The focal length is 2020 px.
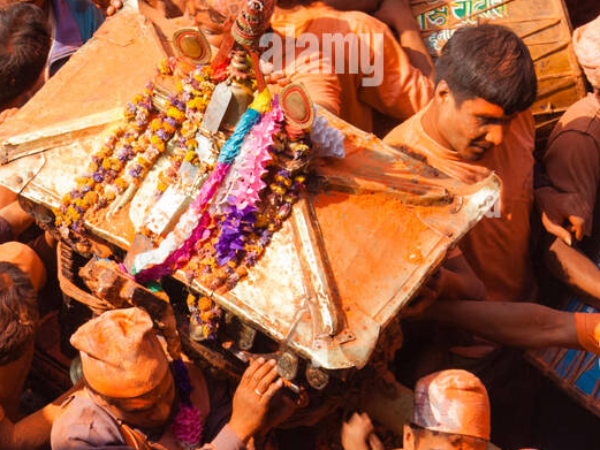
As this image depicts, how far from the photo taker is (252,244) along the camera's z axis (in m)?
6.99

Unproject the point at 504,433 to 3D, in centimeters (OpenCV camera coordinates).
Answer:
(86, 87, 850)

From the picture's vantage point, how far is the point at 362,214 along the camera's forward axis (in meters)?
7.09

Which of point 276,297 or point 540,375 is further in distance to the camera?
point 540,375

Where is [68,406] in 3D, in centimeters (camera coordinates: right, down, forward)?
(-82, 64, 722)

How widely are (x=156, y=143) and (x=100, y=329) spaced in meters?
0.68

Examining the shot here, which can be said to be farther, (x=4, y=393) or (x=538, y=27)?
(x=538, y=27)

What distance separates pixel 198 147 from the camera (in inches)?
281

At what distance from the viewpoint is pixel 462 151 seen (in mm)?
7545

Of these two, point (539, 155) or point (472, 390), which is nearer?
point (472, 390)

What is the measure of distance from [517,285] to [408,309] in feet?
3.69

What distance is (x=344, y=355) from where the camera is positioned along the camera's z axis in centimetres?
675

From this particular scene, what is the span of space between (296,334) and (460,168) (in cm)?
109

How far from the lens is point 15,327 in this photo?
718 cm

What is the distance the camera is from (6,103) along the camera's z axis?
7.86m

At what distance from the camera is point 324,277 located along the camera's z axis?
689cm

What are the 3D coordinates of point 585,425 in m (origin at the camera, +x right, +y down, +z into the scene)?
(1.23, 0.86, 8.76)

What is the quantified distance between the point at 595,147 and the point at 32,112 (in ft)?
7.50

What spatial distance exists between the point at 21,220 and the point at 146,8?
953 mm

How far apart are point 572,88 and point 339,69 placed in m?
1.29

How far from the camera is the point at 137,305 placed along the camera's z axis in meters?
7.27
